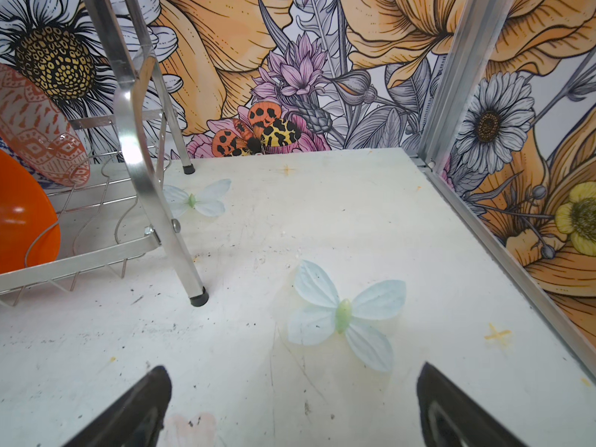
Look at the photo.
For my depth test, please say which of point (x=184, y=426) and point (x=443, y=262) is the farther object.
Point (x=443, y=262), by depth.

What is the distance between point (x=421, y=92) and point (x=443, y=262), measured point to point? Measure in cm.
Best guess: 28.7 centimeters.

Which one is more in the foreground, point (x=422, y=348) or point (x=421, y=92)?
Going with point (x=422, y=348).

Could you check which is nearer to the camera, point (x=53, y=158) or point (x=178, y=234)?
Point (x=178, y=234) is closest.

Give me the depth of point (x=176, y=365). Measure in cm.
I'd say 18.3 centimeters.

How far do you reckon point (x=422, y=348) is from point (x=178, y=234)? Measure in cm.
Looks like 20.4 centimeters.

